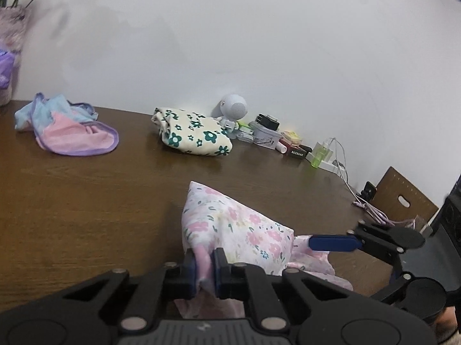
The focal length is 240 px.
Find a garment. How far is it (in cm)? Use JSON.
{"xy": [191, 133], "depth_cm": 45.8}
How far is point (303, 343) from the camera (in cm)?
4.8
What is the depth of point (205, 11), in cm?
50.4
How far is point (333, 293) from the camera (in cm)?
7.4
